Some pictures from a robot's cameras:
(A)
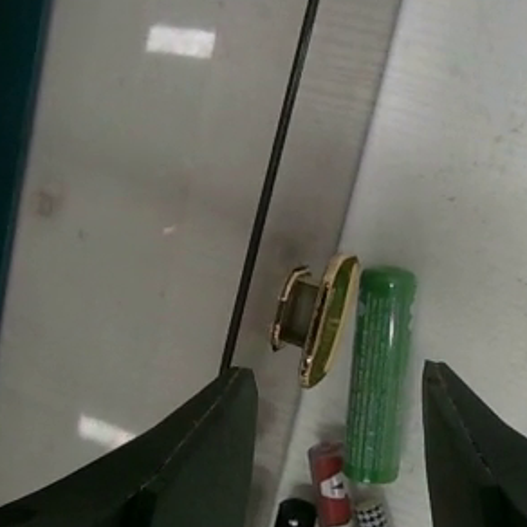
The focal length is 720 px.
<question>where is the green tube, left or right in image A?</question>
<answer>right</answer>
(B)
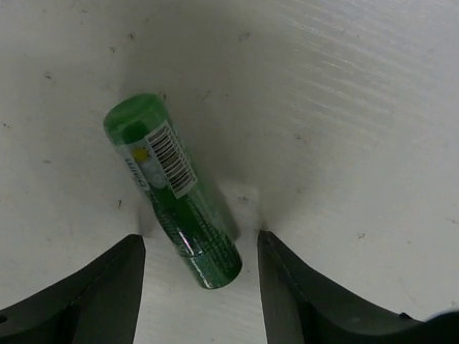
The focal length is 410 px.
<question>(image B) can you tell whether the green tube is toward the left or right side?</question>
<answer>left</answer>
